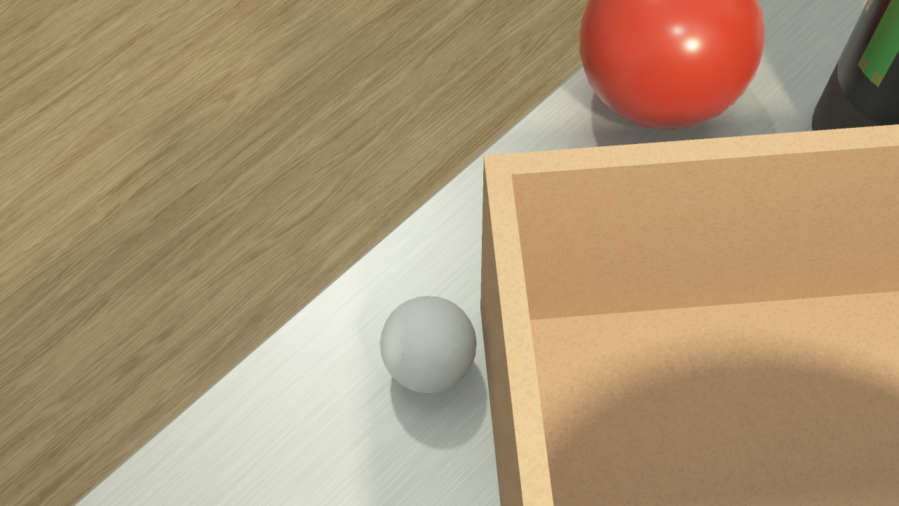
i need the depth for point [668, 58] approximately 0.44 metres
Which lies at a shorter distance from the camera: the ball near [428, 344] or point [100, 406]? the ball near [428, 344]
Looking at this photo, would you say point [572, 34] is nearer to the camera than point [161, 374]? no
Which sits closer to the camera, point [112, 41] or point [4, 342], in this frame? point [4, 342]
